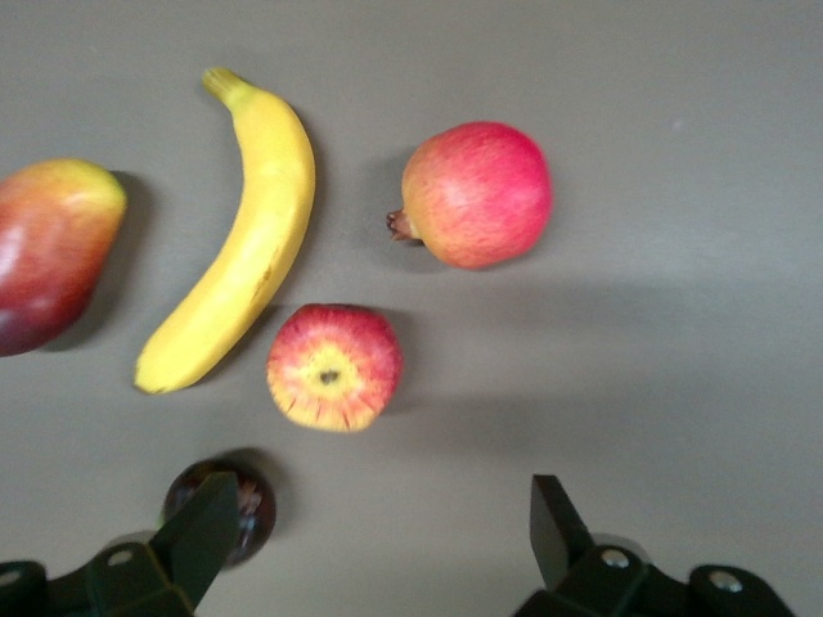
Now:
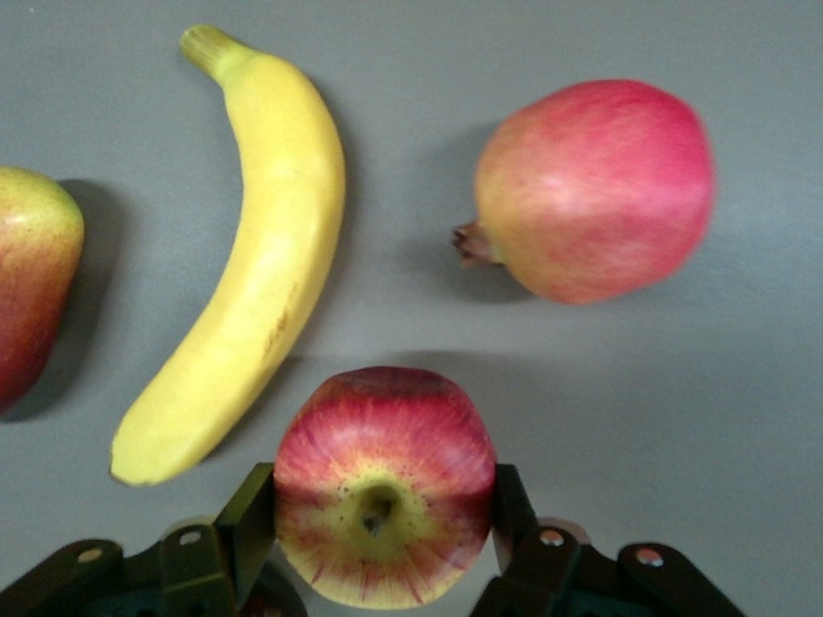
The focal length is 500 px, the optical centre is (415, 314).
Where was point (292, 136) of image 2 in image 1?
[280, 147]
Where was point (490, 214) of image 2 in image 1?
[408, 204]
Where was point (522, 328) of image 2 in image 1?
[439, 290]
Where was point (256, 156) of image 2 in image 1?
[254, 159]
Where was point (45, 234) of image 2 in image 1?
[102, 207]
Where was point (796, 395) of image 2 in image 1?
[630, 344]
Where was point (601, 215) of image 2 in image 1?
[471, 204]
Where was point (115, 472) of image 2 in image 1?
[138, 382]
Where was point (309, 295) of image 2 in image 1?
[286, 257]
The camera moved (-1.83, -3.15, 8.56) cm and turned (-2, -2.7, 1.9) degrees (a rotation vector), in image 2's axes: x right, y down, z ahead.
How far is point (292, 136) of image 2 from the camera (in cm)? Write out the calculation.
In image 1: (280, 147)
Lens distortion: small
Corrected for the turn = (280, 147) rotated by (2, 2.7, -1.9) degrees = (298, 134)
Disparity in x = 298 − 292 = 6 px, too small to triangulate
Estimated depth ≈ 18.2 cm
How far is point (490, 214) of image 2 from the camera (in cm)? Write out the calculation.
In image 1: (408, 204)
Lens distortion: small
Corrected for the turn = (408, 204) rotated by (2, 2.7, -1.9) degrees = (428, 185)
Disparity in x = 428 − 490 = -62 px
Pixels from centre = 428 − 415 = 13 px
Depth = (focal length × move right − pixels from centre × move ahead) / disparity = (500 × (-1.83) − 13 × 8.56) / (-62) = (-915 − 111.28) / (-62) = -1026.28 / (-62) = 16.6 cm
